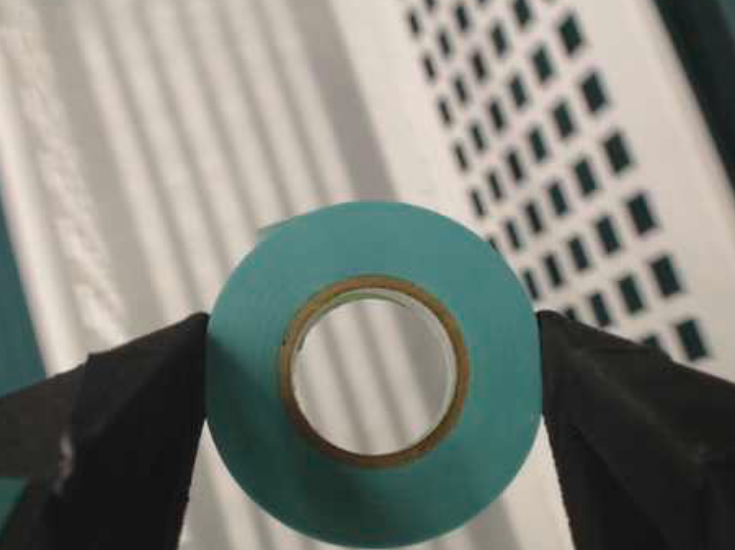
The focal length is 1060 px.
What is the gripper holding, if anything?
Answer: A teal roll of tape
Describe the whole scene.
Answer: Two dark gripper fingers hold a teal roll of tape from either side, with its open centre facing the camera. Below it is a white plastic basket with rows of rectangular holes in one side and striped shadows across the inside. Dark teal areas show around the edges of the view.
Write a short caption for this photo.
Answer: A gripper holds a teal roll of tape above a white plastic basket.
Range to the teal tape roll at (x=376, y=505)? (Unit: cm) Format: JSON
Answer: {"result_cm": 14.6}
